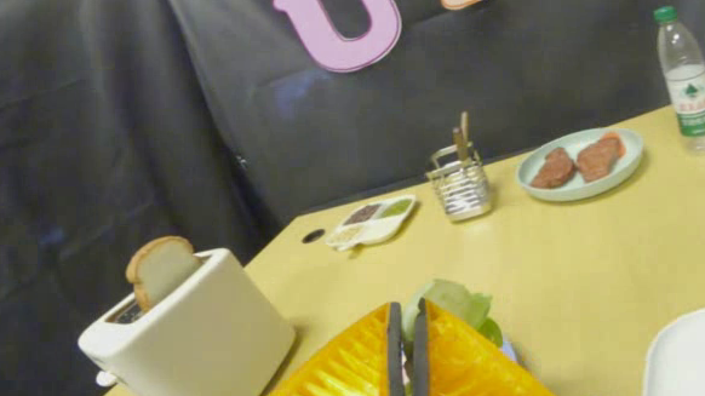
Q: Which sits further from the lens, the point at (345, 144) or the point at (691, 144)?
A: The point at (345, 144).
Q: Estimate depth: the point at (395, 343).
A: Approx. 120 mm.
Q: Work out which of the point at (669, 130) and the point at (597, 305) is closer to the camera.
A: The point at (597, 305).
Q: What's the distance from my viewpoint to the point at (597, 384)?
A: Approx. 239 mm.
